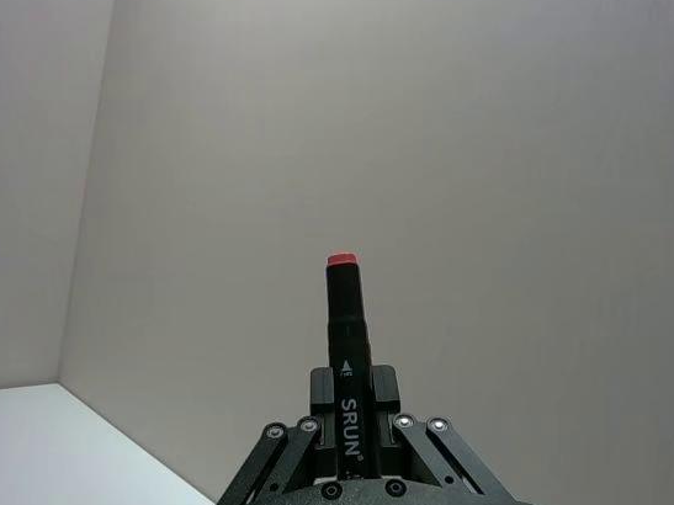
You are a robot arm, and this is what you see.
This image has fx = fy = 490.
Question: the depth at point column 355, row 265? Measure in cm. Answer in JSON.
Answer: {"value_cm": 16.8}

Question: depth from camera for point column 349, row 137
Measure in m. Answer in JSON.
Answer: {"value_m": 0.450}

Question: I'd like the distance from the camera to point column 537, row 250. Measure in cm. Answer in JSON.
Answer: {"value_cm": 33.4}

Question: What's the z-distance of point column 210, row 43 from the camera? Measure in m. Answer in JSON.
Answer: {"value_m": 0.611}

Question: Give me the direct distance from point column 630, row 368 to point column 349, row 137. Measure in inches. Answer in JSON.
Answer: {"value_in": 11.4}

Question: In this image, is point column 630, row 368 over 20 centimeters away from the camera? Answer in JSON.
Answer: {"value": true}

